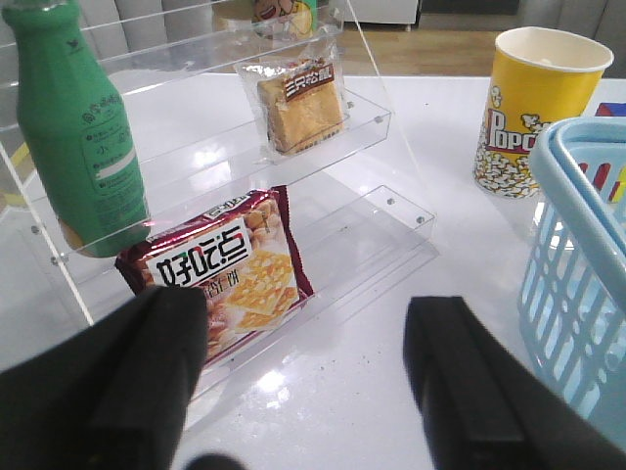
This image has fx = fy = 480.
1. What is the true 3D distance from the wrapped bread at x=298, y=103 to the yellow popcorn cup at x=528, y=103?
25.5 cm
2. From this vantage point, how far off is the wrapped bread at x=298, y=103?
45.2 cm
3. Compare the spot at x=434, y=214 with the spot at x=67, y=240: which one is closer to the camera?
The spot at x=67, y=240
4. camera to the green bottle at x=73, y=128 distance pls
30.1 cm
